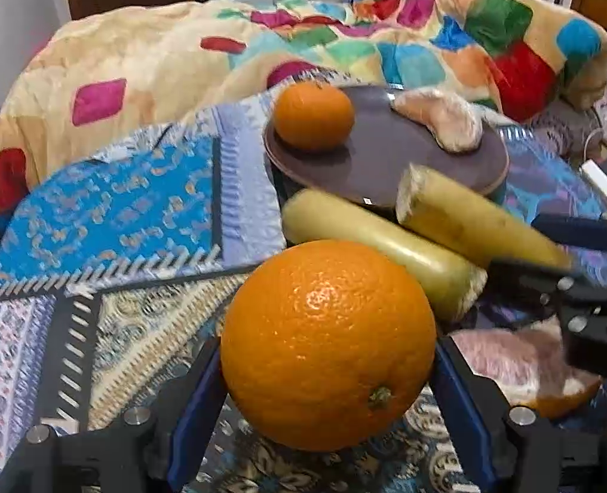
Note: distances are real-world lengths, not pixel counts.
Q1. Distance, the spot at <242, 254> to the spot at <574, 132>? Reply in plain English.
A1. The estimated distance from the spot at <574, 132> to the spot at <242, 254> is 74.6 centimeters.

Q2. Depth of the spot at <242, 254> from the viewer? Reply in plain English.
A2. In this image, the depth of the spot at <242, 254> is roughly 21.9 centimeters.

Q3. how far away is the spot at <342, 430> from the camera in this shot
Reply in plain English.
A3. The spot at <342, 430> sits 8.8 centimeters from the camera.

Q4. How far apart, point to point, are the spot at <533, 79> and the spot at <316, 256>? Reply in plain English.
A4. The distance separating the spot at <533, 79> and the spot at <316, 256> is roughly 64.9 centimeters.

